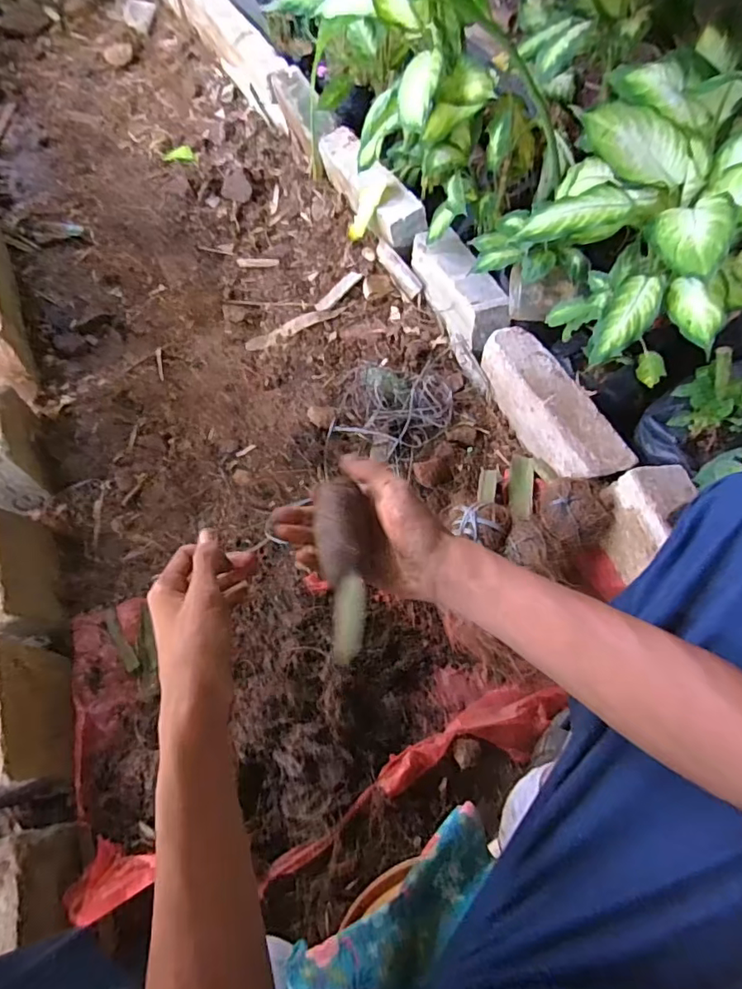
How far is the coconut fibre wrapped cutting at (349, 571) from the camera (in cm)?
41.1
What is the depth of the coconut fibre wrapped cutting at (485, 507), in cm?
82.0
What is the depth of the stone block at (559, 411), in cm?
85.7
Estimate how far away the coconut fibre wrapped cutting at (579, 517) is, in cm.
76.2
